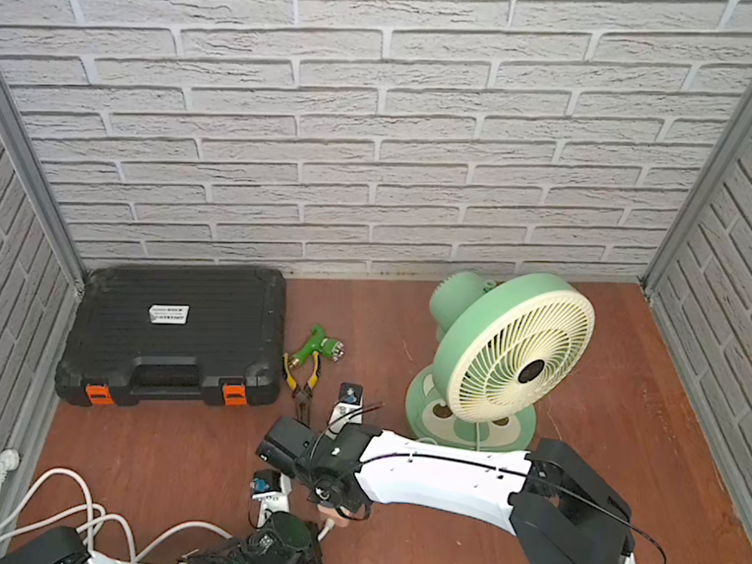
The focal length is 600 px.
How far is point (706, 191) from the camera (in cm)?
106.2
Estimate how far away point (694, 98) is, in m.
0.967
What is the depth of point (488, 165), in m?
1.065
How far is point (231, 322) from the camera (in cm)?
106.0
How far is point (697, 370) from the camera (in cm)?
112.2
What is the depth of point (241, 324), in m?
1.061
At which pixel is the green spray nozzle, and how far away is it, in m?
(318, 340), 1.094 m
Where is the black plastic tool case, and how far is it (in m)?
(150, 334), 1.058 m
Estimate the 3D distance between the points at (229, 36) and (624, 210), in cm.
77.8
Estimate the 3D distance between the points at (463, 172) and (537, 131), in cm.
13.9
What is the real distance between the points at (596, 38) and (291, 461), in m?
0.763
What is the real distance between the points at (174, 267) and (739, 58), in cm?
103.7
